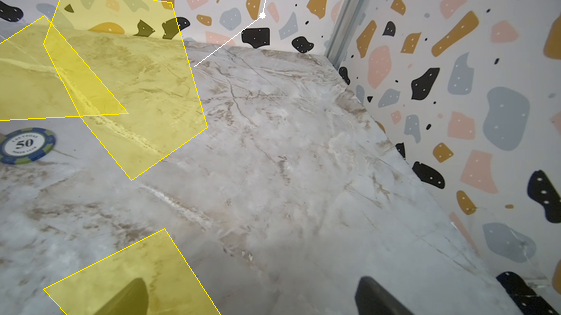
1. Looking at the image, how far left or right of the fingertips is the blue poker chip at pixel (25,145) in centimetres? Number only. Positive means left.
+19.4
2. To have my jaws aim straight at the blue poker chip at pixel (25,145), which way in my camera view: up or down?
up
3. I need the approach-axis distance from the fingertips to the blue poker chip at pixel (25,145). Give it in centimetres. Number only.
10.6
